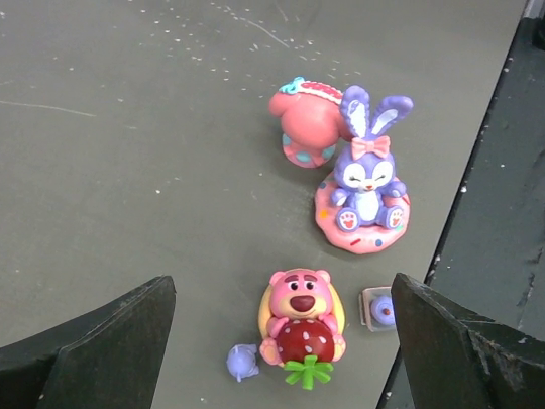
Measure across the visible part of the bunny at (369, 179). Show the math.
True size ~ 7.2 cm
Edges: (365, 225), (377, 106)
Apparent size = sqrt((377 - 365)**2 + (225 - 106)**2) = 120 px
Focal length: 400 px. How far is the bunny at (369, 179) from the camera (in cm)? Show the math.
Distance from the camera = focal length * true size / apparent size = 400 * 7.2 / 120 = 24.0 cm
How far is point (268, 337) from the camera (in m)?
0.234
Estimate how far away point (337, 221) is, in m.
0.244
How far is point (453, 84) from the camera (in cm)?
29.2
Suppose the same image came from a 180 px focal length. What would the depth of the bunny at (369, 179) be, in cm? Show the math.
Distance from the camera = focal length * true size / apparent size = 180 * 7.2 / 120 = 10.8 cm
